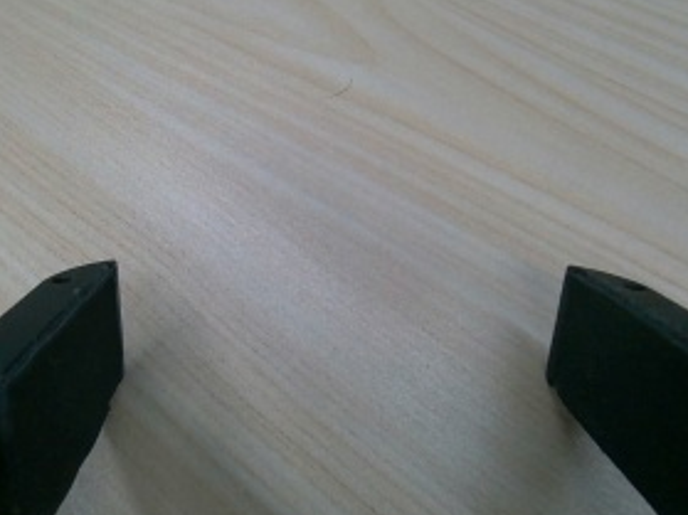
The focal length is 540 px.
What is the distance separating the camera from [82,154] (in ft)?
0.402

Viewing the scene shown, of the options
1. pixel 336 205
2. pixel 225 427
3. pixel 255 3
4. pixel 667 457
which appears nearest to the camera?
pixel 667 457

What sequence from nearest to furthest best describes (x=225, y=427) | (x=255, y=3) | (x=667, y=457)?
(x=667, y=457) → (x=225, y=427) → (x=255, y=3)

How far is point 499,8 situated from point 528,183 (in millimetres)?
62

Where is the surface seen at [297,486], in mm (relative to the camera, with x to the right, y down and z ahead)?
(-8, 41, 96)

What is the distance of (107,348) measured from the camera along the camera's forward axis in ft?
0.258

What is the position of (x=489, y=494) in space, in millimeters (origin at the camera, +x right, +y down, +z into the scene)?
(26, 42, 99)

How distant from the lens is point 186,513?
92 mm

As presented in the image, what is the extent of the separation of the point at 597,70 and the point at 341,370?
0.110m

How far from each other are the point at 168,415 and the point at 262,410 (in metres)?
0.018

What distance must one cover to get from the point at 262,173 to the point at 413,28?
0.065m

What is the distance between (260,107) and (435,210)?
0.051m

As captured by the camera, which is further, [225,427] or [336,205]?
[336,205]

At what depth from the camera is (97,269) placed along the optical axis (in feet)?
0.250

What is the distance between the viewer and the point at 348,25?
0.496 feet

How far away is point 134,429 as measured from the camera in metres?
0.097

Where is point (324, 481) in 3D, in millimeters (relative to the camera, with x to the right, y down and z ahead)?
(-4, 40, 97)

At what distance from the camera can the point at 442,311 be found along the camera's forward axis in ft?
0.375

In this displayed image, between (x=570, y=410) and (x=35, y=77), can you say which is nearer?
(x=570, y=410)

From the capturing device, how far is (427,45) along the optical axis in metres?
0.150

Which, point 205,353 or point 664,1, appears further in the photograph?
point 664,1

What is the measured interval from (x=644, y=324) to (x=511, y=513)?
0.145 ft

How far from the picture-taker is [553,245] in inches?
4.89
